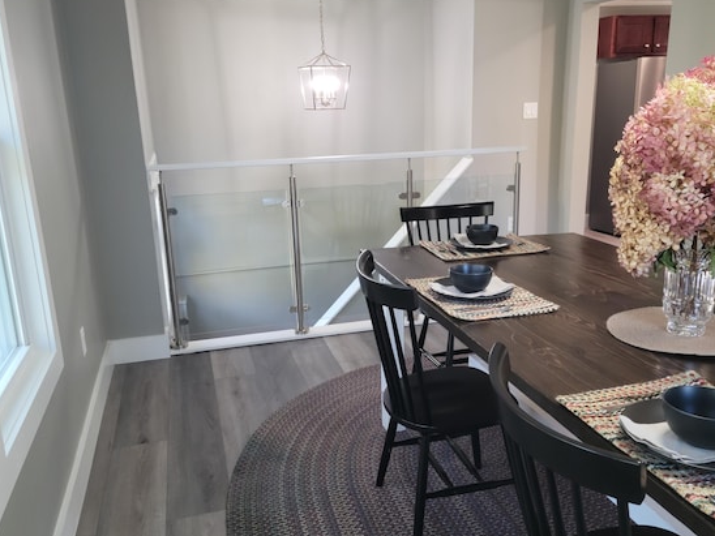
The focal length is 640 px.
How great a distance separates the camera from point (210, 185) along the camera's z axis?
228 inches

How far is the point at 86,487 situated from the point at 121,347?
1.28m

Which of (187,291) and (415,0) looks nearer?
(187,291)

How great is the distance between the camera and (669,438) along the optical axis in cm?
105

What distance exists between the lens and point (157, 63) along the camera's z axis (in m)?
5.43

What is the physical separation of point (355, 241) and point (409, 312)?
2.23 m

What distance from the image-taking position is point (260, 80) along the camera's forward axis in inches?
225

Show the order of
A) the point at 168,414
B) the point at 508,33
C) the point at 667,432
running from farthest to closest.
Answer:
the point at 508,33 → the point at 168,414 → the point at 667,432

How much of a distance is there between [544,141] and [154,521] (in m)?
4.16

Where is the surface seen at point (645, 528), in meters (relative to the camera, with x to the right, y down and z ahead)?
(0.61, 0.55, 1.33)

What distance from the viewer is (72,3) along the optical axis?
10.4 ft

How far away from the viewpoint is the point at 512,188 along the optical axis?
165 inches

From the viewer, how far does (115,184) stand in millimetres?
3412

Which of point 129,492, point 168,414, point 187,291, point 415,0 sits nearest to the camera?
point 129,492

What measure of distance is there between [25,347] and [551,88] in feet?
14.2

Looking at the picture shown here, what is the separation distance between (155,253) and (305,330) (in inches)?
39.1

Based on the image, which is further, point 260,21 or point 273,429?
point 260,21

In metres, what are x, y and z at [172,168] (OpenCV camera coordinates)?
(-1.00, -0.54, 3.50)

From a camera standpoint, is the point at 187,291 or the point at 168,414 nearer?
the point at 168,414

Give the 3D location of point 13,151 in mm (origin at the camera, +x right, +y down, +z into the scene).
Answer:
(-1087, -367, 2054)

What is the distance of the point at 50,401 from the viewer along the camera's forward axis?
2.07 m

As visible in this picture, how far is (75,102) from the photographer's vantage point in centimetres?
325

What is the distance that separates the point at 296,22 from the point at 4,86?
13.2 ft
